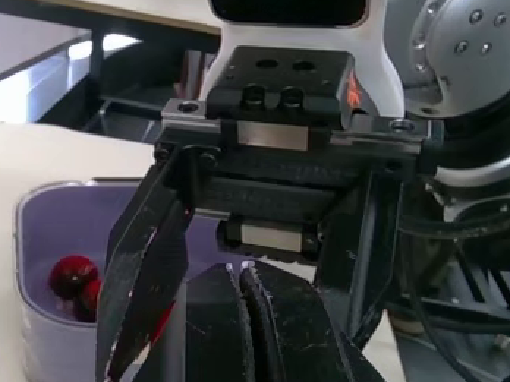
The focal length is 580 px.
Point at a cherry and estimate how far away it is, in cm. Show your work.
Location: (74, 271)
Endpoints: (54, 291), (89, 259)
Size in the image = √((89 - 54)² + (291 - 259)²) = 47 px
Physical size ≈ 3.0 cm
Distance = focal length × physical size / size in the image = 580 × 3.0 / 47 = 37.0 cm
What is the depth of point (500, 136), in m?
0.25
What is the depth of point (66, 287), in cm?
36.9
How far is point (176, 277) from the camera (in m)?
0.16
